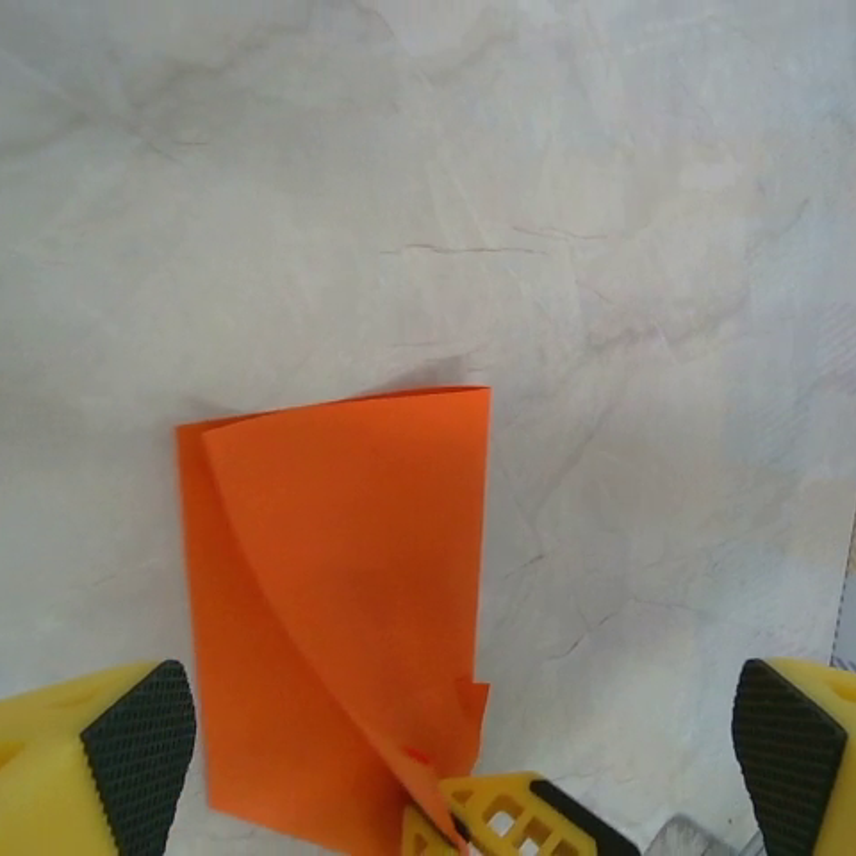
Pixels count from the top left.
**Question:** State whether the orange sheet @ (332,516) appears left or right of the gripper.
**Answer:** Hmm, left.

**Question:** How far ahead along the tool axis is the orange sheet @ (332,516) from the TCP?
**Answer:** The orange sheet @ (332,516) is 8.9 cm ahead.

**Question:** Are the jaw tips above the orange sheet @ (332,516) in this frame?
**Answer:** No.

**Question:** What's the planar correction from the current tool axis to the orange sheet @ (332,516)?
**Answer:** It's 3.3 cm left and 2.9 cm down in the gripper's frame.

